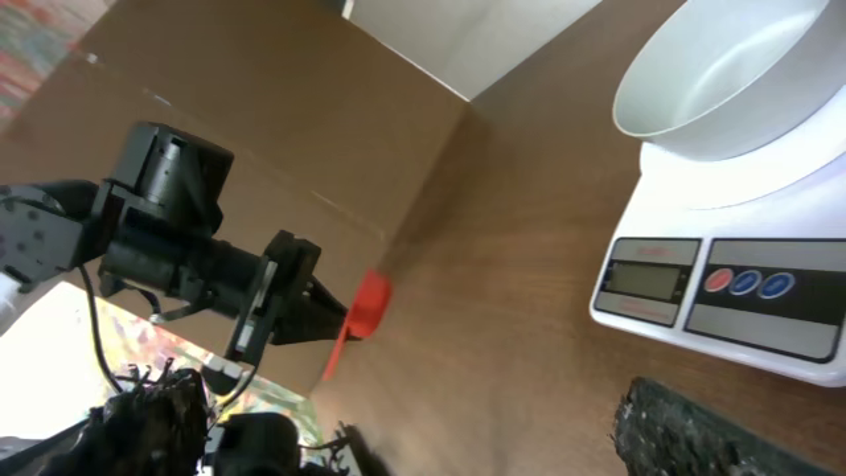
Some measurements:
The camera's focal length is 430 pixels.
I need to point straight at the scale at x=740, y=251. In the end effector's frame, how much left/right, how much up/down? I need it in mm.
Right by 168 millimeters, down by 29 millimeters.
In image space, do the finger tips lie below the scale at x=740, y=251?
Yes.
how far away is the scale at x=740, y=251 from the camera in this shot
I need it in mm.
~224 millimeters.
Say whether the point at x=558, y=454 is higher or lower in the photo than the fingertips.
Lower.
